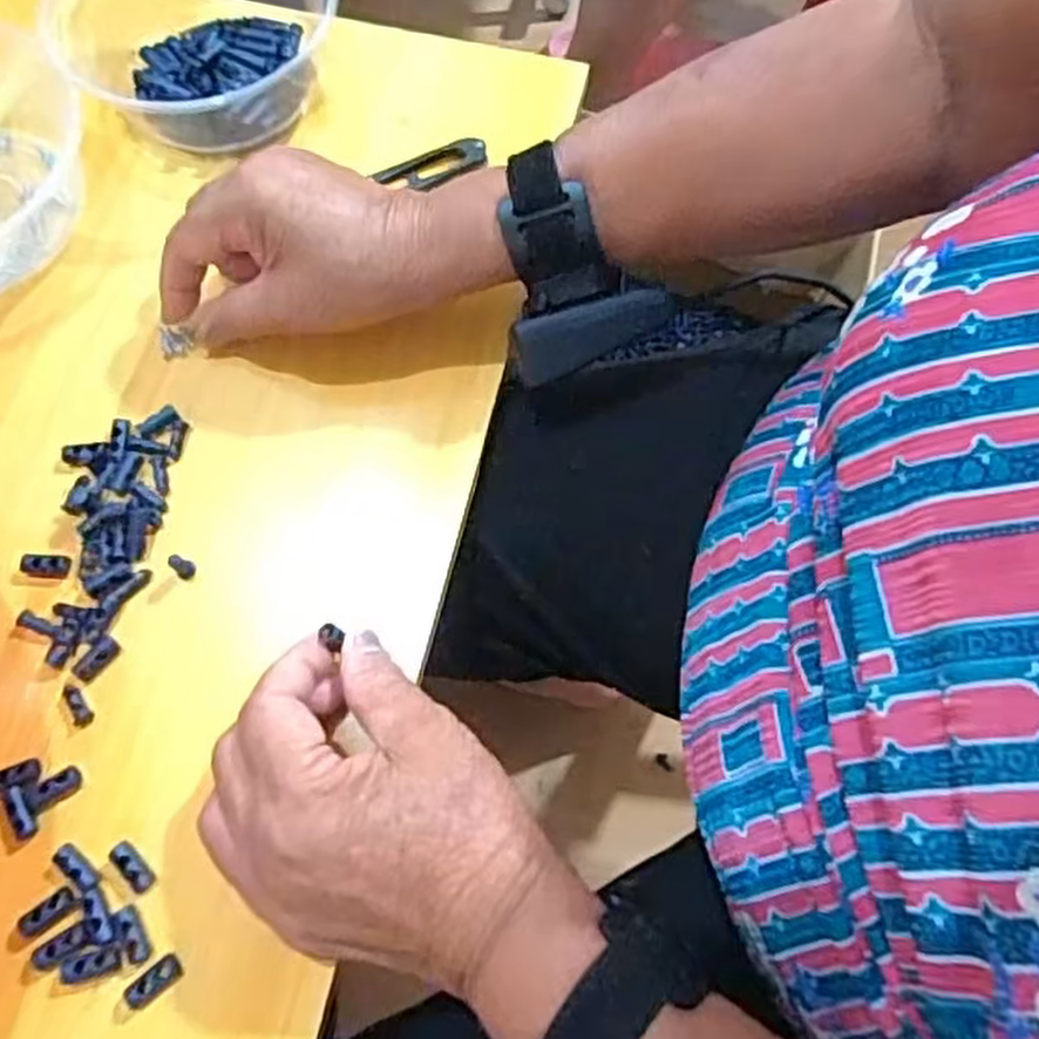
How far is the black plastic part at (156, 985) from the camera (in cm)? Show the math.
Edge pixels: (125, 1006), (180, 960)
True span: about 2.5 cm
Apparent span = sqrt((180 - 125)^2 + (1006 - 960)^2) = 72 px
Focal length: about 910 px
Depth = focal length * true span / apparent span = 910 * 2.5 / 72 = 31.6 cm
